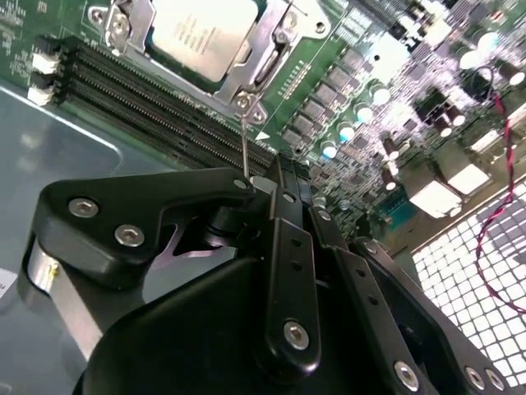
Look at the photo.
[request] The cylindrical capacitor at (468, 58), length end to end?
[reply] ~1.3 cm.
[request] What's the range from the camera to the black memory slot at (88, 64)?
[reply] ~17.3 cm.
